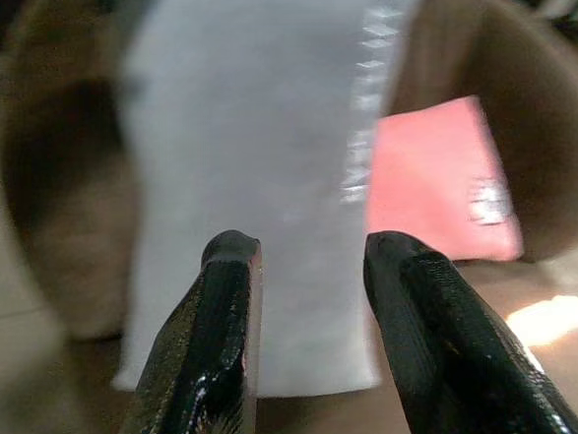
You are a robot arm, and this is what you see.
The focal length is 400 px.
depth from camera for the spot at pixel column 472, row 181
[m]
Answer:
0.546
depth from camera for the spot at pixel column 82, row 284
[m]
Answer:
0.376
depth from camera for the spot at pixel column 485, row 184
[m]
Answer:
0.553
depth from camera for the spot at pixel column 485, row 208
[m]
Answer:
0.545
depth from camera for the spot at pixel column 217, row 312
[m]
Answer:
0.065
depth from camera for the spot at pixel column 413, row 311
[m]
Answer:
0.070
